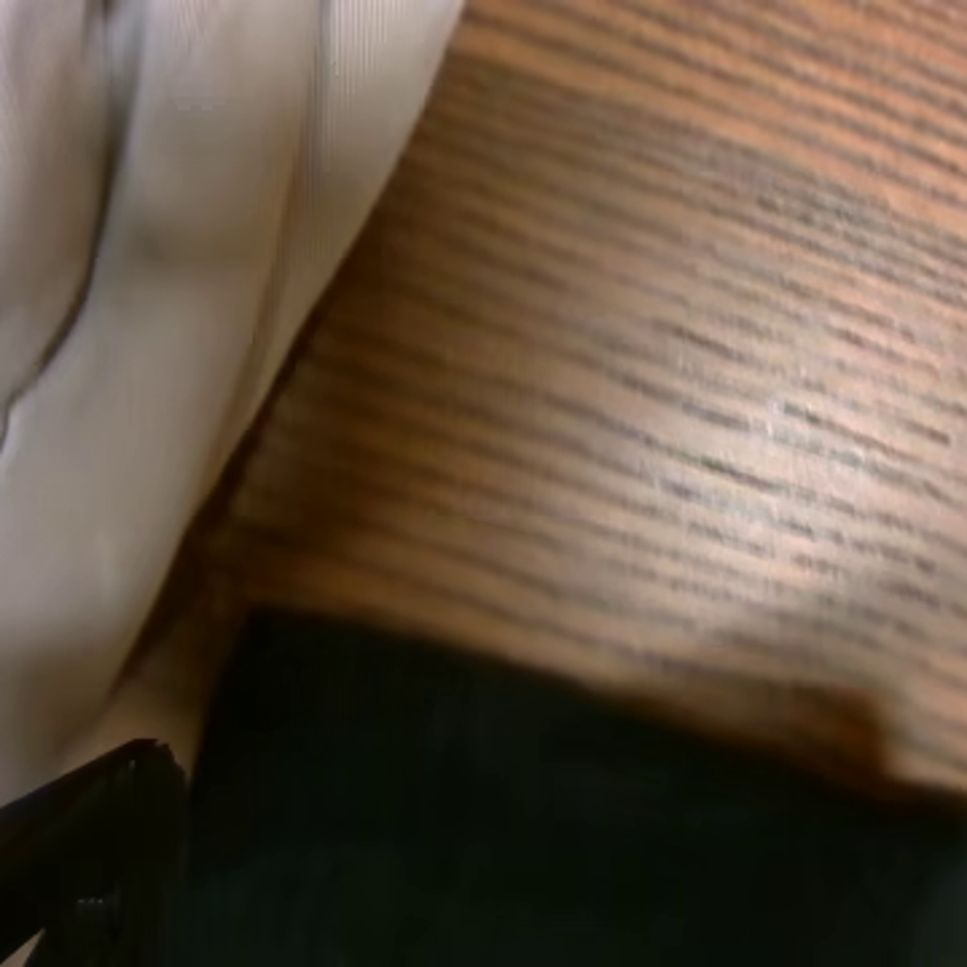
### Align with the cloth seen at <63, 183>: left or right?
Left

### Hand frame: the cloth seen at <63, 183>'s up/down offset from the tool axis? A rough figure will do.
Up by 6 centimeters

